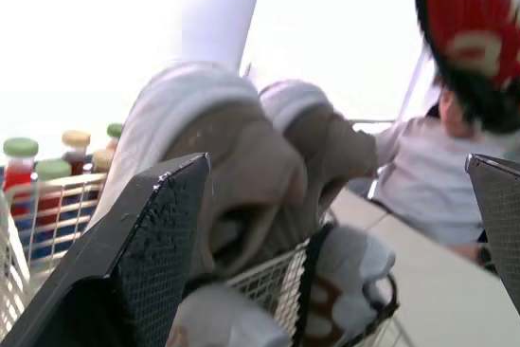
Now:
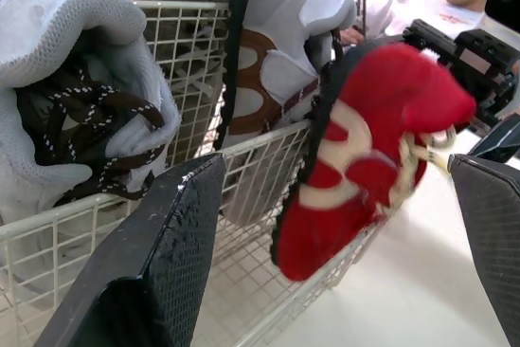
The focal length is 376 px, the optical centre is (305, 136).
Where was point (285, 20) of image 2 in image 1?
[349, 272]
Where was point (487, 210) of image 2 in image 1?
on the gripper
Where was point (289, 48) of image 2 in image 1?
[352, 291]
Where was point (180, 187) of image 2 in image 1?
on the gripper
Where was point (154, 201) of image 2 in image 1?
on the gripper
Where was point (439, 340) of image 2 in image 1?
out of view
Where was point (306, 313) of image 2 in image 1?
out of view
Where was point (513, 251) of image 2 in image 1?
on the gripper
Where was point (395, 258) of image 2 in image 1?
out of view
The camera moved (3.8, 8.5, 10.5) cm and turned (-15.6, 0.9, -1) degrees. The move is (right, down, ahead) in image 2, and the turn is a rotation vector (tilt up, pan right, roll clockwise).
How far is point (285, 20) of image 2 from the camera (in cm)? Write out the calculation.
Match in image 1: (349, 272)
Lens distortion: small
With the camera's turn undone = (349, 272) rotated by (15.6, -0.9, 1) degrees = (339, 165)
Parallax in y = 165 - 20 = 145 px
Pixels from centre = 165 - 136 = 29 px
Depth = (focal length * move down - pixels from centre * move ahead) / parallax = (376 * 8.5 - 29 * 10.5) / 145 = (3196 - 304.5) / 145 = 2891.5 / 145 = 19.9 cm
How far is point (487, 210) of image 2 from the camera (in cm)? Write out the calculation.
Match in image 1: it moves with the camera, so can't triangulate
Estimated depth ≈ 8.5 cm
